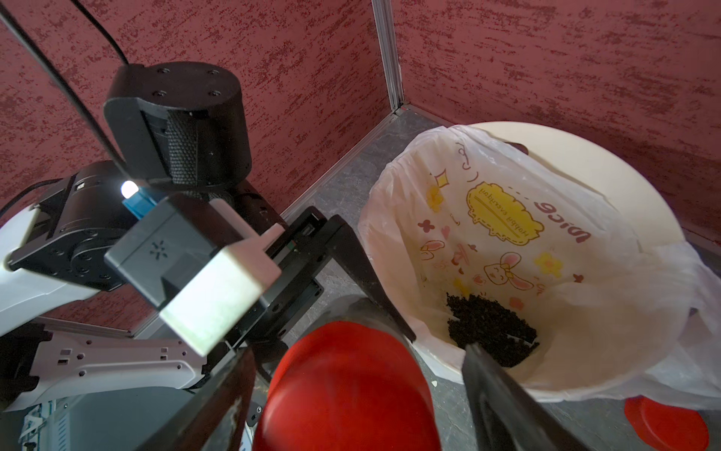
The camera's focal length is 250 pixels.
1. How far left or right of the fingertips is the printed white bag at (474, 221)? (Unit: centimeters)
16.6 cm right
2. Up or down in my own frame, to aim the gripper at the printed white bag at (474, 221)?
down
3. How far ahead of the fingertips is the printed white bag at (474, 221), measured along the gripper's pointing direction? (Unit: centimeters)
26.1 cm
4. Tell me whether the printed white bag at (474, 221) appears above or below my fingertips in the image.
above
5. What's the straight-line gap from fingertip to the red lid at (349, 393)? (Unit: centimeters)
1.3 cm
